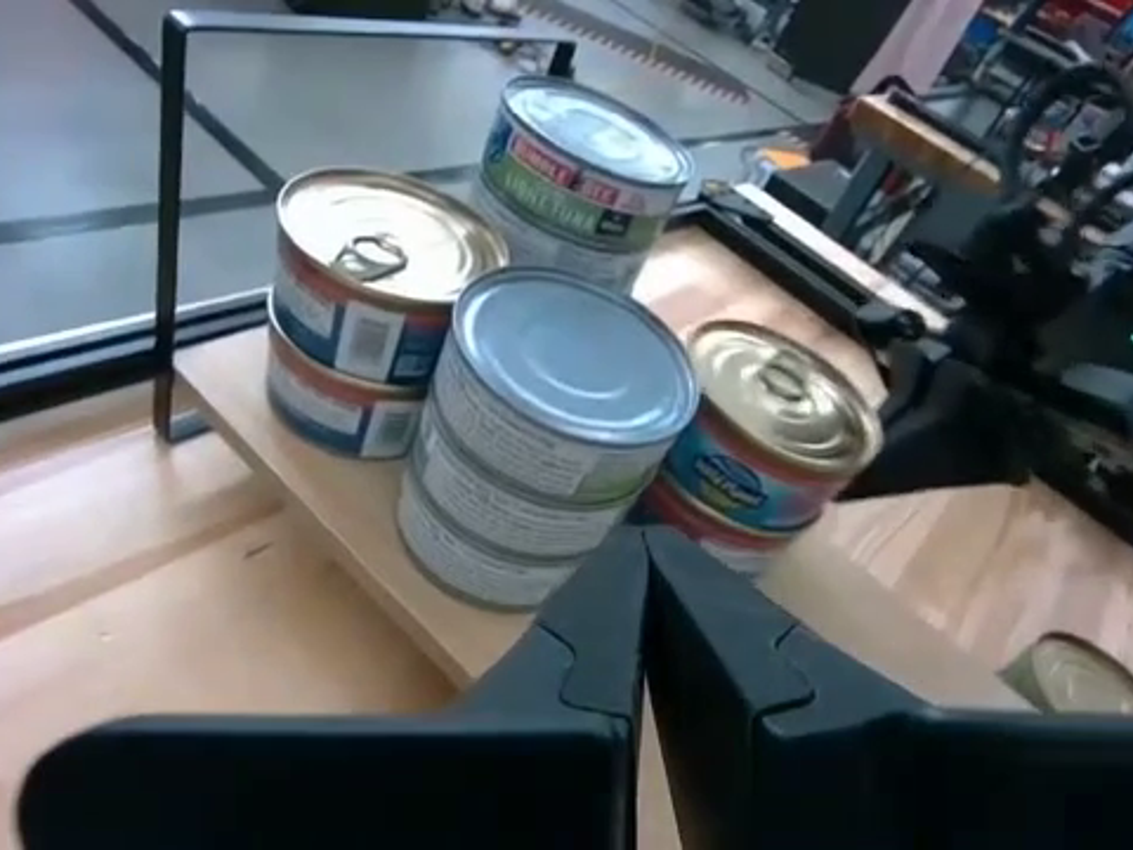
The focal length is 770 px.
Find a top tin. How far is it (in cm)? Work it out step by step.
Pixel: (791, 402)
Edges: (696, 331), (868, 460)
Apparent size = sqrt((868 - 696)^2 + (460 - 331)^2) = 215 px
Physical size: about 8.1 cm
Depth = focal length * physical size / apparent size = 770 * 8.1 / 215 = 29.0 cm
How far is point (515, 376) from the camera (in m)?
0.230
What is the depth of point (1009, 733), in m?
0.035
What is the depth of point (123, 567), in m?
0.289
